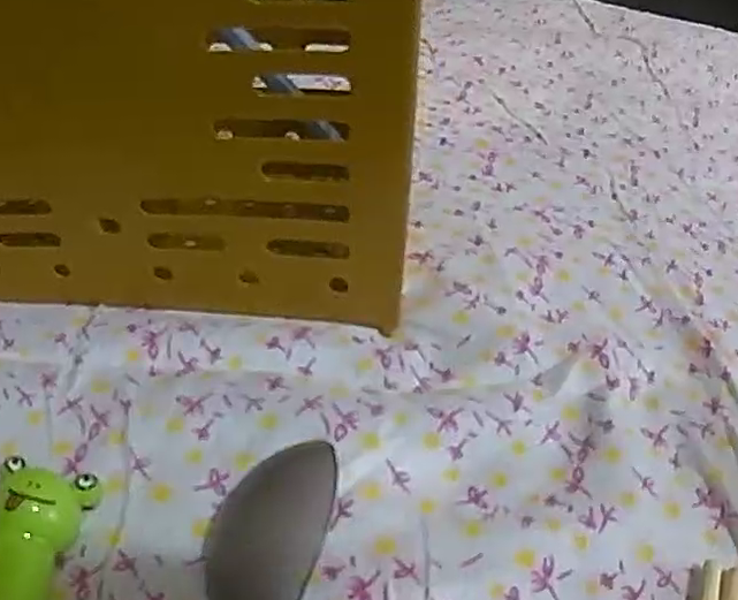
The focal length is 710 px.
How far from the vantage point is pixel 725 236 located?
232 mm

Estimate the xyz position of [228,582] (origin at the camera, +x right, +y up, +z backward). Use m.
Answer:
(-0.023, -0.046, -0.108)

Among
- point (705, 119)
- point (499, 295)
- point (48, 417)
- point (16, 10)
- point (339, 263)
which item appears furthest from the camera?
point (705, 119)

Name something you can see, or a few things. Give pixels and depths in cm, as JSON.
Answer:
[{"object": "spoon", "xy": [272, 537], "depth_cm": 11.2}, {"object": "yellow utensil holder", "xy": [120, 88], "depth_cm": 14.6}]

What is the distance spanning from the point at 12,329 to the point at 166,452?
65 mm

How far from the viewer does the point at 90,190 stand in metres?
0.164

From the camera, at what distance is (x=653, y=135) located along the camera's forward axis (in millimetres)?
288

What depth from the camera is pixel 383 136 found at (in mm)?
152

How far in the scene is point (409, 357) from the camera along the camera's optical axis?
175 millimetres

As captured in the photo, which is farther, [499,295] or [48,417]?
[499,295]

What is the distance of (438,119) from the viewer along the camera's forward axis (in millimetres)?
278

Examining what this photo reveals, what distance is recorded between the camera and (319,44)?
14.1 centimetres

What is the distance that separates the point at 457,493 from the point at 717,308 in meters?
0.113

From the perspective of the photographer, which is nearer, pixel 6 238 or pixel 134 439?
pixel 134 439

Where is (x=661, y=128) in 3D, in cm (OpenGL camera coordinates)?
(13.1, 8.2, -29.4)

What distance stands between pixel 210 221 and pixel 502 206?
0.104m

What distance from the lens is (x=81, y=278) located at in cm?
18.1

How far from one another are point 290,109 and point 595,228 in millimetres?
119
